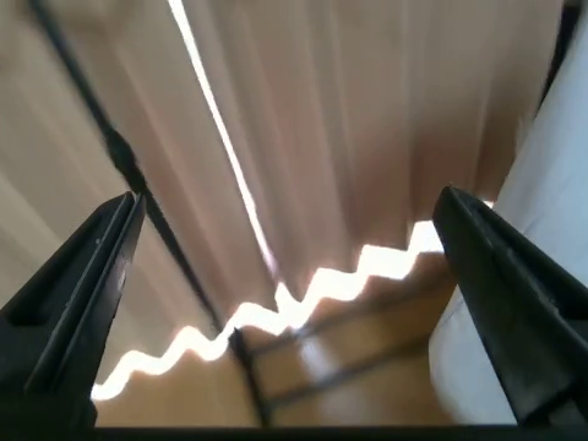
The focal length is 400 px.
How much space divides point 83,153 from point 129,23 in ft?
0.819

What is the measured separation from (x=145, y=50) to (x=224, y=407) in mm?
906

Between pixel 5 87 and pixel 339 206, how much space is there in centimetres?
73.6

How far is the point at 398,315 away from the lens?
1.167 metres

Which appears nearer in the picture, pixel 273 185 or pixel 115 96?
pixel 115 96

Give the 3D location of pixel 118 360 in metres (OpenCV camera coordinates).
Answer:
(-0.536, 0.426, 1.164)

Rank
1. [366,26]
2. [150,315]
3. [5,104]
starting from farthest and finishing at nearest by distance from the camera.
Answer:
[150,315]
[366,26]
[5,104]

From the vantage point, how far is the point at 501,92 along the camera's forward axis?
3.179 feet

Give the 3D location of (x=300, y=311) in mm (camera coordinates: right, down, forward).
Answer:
(13, 276, 1217)

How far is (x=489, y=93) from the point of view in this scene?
960 mm

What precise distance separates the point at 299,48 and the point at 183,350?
92.2 centimetres

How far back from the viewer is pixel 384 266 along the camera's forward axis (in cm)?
127.2

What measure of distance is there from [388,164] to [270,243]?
0.347 metres

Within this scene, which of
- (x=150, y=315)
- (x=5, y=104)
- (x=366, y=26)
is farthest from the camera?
(x=150, y=315)

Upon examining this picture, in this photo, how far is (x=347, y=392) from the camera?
1049 millimetres

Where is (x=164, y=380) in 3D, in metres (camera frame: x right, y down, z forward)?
(-0.387, 0.475, 1.151)

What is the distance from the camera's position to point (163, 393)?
44.29 inches

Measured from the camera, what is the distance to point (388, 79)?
83.8 centimetres

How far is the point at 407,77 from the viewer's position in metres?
0.853

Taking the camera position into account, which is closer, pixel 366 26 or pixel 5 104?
pixel 5 104

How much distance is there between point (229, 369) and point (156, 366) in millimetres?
235

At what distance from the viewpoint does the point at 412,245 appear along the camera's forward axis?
1.254 meters
